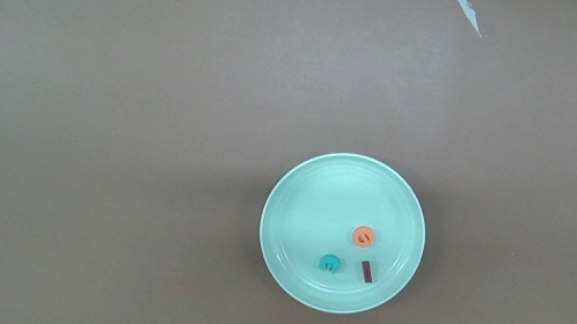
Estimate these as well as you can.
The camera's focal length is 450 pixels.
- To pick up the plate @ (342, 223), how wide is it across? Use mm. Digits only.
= 196
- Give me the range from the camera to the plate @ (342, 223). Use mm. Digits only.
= 552
